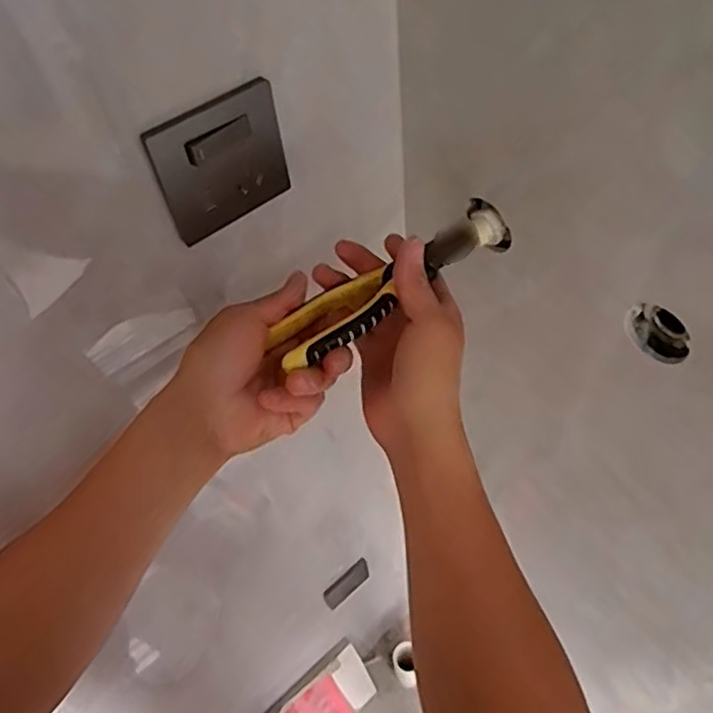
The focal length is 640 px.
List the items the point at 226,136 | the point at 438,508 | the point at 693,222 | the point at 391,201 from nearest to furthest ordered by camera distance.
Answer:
the point at 693,222 < the point at 226,136 < the point at 438,508 < the point at 391,201

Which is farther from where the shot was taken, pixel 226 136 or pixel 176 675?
pixel 176 675

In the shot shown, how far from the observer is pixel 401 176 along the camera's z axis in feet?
1.683

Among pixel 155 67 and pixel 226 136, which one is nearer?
pixel 155 67

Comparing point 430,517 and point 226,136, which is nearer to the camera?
point 226,136

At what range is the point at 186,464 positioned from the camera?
0.408m

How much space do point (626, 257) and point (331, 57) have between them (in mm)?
233

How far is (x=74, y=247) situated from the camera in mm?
379

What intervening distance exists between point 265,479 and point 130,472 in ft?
4.532

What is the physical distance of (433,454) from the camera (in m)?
0.420

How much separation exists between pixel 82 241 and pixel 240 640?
1.404 m

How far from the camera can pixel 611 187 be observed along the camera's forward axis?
368 millimetres

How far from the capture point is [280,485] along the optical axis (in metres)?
1.745

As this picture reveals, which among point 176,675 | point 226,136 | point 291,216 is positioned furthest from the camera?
point 176,675

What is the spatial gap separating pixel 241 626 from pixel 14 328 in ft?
4.508

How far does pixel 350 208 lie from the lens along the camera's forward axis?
0.510 meters

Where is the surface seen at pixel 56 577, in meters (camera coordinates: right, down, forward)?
(-0.176, 0.128, 0.391)

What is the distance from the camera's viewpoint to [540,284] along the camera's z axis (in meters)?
0.476

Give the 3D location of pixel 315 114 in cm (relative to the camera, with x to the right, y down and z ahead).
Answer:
(-2.9, -17.0, 43.4)

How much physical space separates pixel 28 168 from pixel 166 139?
0.246ft

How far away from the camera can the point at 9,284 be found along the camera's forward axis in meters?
0.366

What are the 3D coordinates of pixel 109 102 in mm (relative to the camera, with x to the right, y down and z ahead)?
(-134, -138, 337)

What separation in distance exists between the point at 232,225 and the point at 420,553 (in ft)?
0.829
